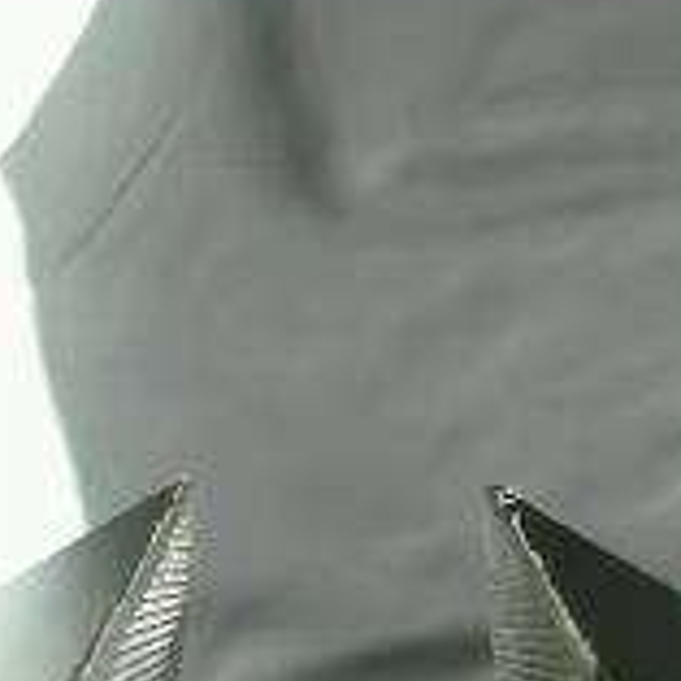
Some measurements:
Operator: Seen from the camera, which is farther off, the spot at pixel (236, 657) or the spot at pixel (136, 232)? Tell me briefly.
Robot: The spot at pixel (236, 657) is the more distant one.
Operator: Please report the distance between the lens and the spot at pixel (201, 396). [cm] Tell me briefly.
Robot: The depth is 26.3 cm.
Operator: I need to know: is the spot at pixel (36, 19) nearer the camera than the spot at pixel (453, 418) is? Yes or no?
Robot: yes
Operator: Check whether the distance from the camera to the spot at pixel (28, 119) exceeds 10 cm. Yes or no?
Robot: yes
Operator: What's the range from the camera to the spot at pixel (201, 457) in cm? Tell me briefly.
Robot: The camera is 27.5 cm from the spot at pixel (201, 457).
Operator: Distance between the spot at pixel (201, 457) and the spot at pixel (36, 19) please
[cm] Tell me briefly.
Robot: Approximately 12.1 cm.
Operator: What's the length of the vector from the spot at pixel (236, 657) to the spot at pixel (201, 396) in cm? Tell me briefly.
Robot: They're about 10.8 cm apart.
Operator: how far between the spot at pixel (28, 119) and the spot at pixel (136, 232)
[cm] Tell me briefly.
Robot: Around 3.5 cm, point to point.
